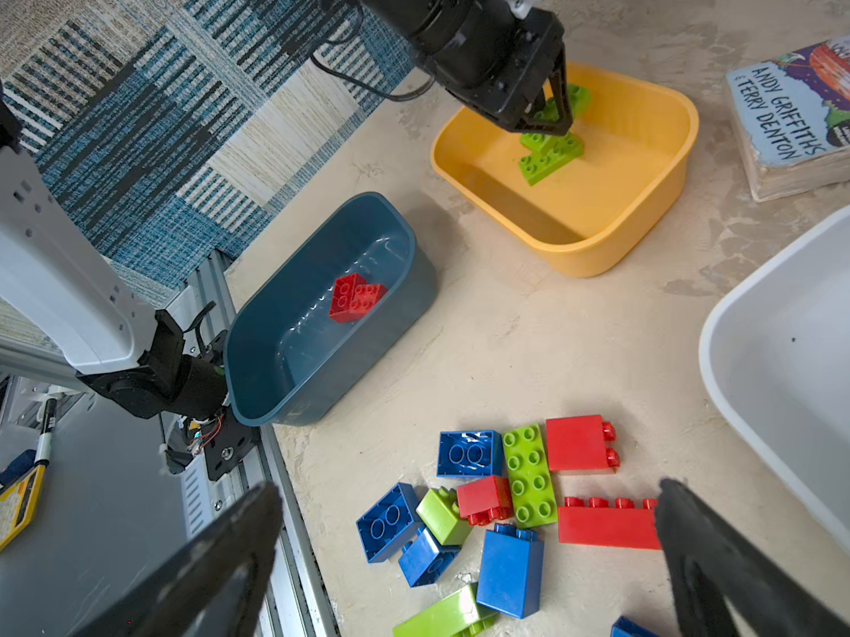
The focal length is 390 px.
To reach the horizontal middle of the picture, the red lego seen at column 580, row 435 must slide left.
Relative to the yellow bin seen at column 591, row 209, the lime green brick seen at column 523, row 443 is, in the camera's directions, 3.1 in left, 7.3 in down and 3.1 in back.
